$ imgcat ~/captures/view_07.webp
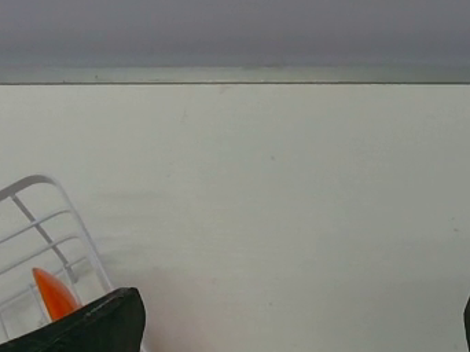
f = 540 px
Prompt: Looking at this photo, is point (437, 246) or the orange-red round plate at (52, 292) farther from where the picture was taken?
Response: point (437, 246)

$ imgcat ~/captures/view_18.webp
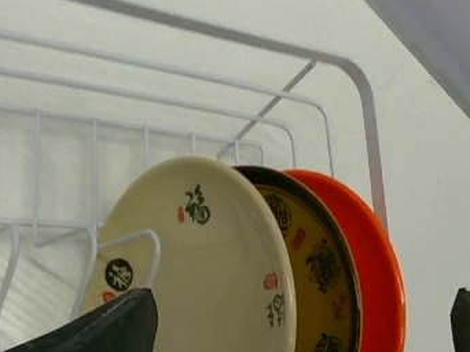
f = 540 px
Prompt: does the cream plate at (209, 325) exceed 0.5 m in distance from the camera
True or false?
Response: false

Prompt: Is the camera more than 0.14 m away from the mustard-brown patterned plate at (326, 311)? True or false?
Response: true

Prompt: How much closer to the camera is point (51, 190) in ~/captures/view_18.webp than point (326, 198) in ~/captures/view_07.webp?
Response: 0.159 m

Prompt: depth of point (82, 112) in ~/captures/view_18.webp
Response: around 0.341 m

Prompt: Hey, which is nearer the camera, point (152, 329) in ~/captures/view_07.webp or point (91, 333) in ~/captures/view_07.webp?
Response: point (91, 333) in ~/captures/view_07.webp

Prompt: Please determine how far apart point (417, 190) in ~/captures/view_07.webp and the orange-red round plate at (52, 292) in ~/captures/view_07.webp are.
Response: around 0.309 m

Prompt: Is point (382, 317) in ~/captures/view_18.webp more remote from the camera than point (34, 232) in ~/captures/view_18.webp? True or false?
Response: false

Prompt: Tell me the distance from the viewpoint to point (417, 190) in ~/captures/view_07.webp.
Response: around 0.470 m

